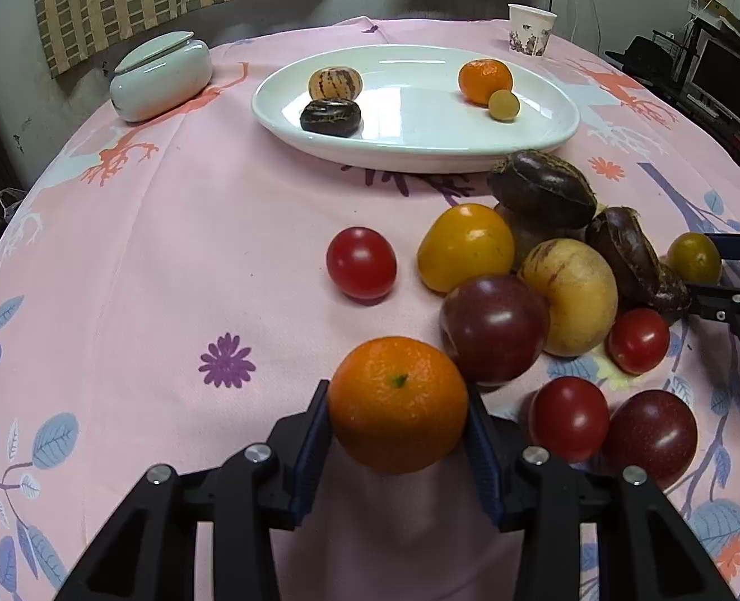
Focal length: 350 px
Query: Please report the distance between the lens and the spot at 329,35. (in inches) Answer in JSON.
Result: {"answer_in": 16.4}
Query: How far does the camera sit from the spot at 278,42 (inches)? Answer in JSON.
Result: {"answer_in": 16.3}
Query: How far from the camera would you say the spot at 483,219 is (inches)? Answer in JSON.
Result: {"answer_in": 5.1}
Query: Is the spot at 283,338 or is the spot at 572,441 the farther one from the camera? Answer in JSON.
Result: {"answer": "spot at 283,338"}
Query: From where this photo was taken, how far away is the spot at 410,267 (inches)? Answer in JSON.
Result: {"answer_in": 6.3}
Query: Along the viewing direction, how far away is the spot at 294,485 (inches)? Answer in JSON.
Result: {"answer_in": 2.8}
